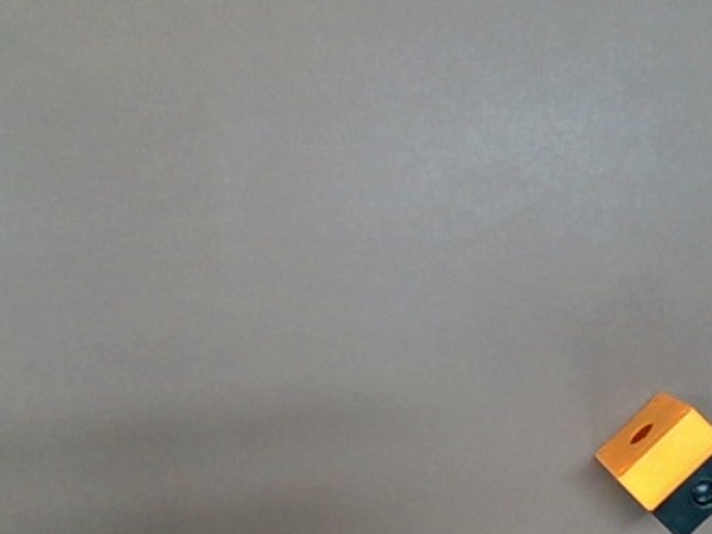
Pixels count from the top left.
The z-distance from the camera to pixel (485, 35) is 62.7 cm.
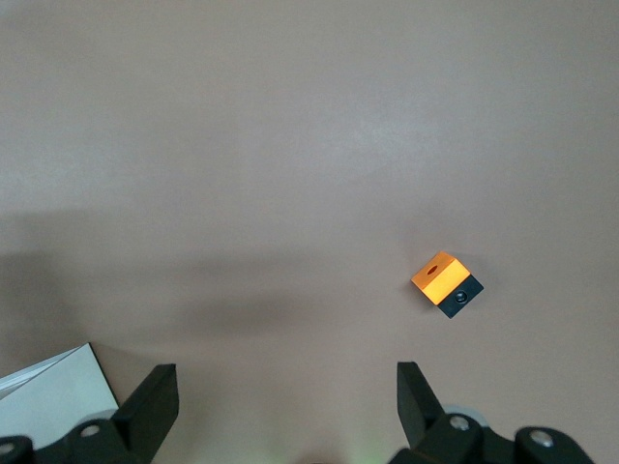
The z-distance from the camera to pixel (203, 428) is 69.0 cm.
